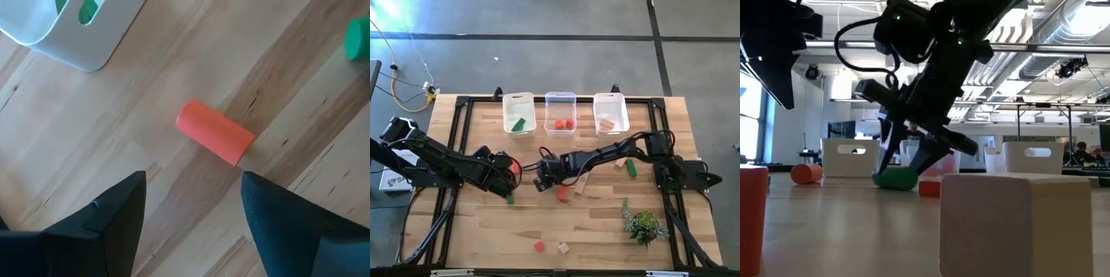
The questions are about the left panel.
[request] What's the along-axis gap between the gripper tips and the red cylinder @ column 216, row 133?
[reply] about 9.1 cm
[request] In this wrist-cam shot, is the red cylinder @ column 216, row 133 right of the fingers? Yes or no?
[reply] yes
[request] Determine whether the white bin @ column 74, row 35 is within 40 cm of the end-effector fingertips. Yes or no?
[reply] yes
